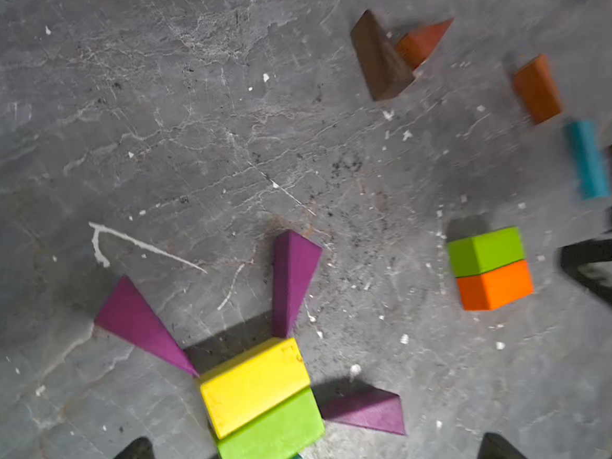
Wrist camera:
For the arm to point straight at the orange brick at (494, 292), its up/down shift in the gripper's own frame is 6.7 cm down.
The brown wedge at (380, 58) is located 28.2 cm from the end effector's fingertips.
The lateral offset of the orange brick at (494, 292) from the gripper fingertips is 14.8 cm right.
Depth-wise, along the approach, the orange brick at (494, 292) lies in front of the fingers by 18.8 cm.
